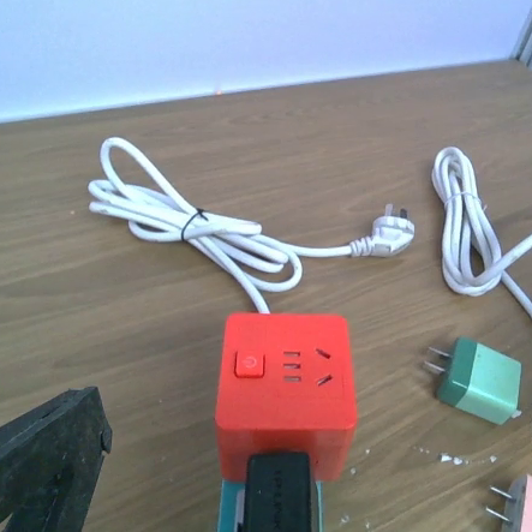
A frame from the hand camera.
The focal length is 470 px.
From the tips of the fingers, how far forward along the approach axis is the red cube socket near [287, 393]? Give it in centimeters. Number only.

8.4

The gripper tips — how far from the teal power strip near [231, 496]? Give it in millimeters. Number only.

160

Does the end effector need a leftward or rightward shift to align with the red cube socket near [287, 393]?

left

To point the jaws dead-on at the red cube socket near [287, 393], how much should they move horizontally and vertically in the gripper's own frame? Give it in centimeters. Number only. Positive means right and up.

[-1.3, -7.0]

